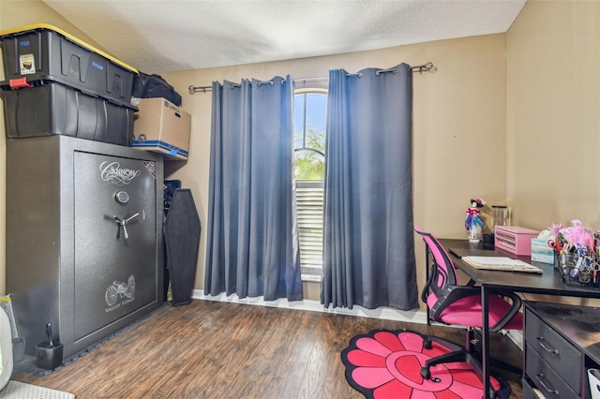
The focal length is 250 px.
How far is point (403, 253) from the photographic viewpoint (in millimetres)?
2191

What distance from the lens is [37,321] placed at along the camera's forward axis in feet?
5.46

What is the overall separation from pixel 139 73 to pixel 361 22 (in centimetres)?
203

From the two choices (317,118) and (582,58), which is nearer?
(582,58)

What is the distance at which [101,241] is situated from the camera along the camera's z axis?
1911mm

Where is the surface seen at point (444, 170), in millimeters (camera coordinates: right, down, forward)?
(1299, -256, 2240)

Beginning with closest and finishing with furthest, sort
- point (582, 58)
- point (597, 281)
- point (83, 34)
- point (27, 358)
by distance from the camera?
point (597, 281) → point (582, 58) → point (27, 358) → point (83, 34)

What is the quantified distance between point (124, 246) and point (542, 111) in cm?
328

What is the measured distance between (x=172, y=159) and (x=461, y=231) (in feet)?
9.83

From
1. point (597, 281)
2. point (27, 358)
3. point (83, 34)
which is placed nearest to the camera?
point (597, 281)

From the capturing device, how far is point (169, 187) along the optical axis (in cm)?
274

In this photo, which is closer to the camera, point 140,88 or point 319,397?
point 319,397

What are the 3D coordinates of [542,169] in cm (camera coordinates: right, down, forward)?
(163, -21, 168)

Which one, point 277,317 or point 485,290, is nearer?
point 485,290

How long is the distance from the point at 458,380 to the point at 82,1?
12.0ft

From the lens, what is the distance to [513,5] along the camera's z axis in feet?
6.00

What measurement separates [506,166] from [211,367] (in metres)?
2.76

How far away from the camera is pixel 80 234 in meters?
1.76

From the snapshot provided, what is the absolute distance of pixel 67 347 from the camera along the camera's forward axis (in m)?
1.67

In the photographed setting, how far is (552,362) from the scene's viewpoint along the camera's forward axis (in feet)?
3.09

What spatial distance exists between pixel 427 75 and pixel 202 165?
7.91 feet

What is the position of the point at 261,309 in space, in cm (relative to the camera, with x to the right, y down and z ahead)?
(-39, 110, 250)

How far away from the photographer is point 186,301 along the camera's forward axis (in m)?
2.57
